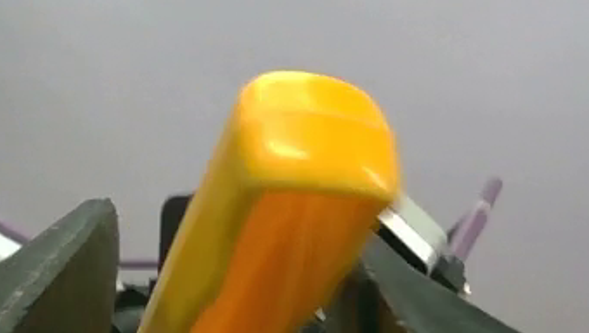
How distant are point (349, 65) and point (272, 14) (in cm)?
9.9

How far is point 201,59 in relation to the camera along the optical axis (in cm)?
79.6

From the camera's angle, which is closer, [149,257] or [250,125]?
[250,125]

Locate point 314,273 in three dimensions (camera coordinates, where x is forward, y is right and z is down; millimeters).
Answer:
(115, 3, 16)

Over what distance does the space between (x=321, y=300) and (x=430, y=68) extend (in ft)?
2.371

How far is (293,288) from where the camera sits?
0.383ft

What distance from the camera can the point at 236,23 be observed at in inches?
31.26

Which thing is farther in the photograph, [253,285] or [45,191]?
[45,191]

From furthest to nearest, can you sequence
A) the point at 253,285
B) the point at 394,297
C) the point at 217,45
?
1. the point at 217,45
2. the point at 253,285
3. the point at 394,297

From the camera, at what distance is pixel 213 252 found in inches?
4.44

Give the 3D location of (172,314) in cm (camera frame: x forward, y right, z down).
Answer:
(12.1, -2.0, 2.4)

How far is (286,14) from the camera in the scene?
31.37 inches

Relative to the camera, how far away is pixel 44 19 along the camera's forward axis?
2.550ft

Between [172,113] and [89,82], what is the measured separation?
96mm

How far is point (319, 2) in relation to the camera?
79.8 cm

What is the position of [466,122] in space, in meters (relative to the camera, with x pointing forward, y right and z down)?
(0.827, 0.187, -0.049)

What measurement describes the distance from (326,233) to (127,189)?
2.371 feet

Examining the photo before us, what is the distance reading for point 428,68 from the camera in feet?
2.677

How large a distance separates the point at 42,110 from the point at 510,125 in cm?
51.1

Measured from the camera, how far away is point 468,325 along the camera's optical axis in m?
0.087

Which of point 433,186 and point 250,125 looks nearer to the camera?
point 250,125

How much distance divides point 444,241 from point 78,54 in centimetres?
59.0

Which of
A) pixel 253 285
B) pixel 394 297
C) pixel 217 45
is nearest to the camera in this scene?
pixel 394 297
